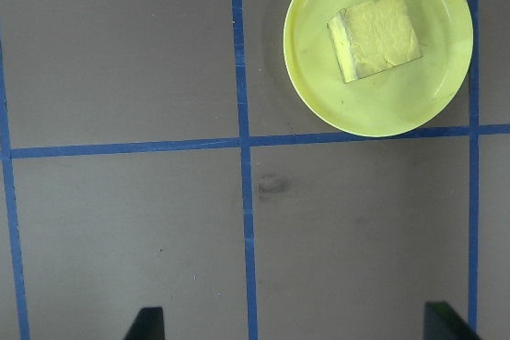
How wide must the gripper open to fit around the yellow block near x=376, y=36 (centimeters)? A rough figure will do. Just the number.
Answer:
8
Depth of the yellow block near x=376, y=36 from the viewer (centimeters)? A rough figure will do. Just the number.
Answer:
37
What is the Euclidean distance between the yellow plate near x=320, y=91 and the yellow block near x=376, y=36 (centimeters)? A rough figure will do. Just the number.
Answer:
8
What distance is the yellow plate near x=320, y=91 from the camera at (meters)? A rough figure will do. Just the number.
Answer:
0.43
